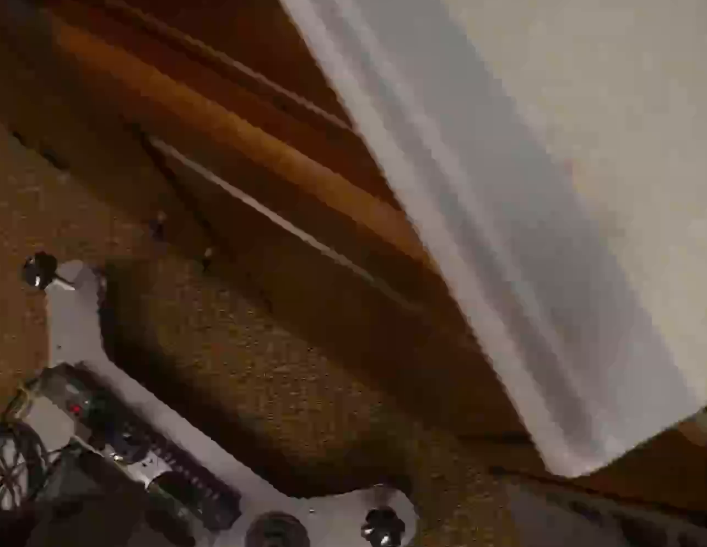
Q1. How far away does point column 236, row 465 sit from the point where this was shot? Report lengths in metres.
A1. 0.791 metres

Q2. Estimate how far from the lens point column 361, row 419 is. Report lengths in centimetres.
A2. 88.8 centimetres

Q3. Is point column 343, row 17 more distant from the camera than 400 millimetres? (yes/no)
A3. no

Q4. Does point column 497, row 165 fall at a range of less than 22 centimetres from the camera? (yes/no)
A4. yes

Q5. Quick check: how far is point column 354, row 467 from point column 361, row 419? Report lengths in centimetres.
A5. 8.2 centimetres

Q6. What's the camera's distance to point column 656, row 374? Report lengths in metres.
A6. 0.132 metres

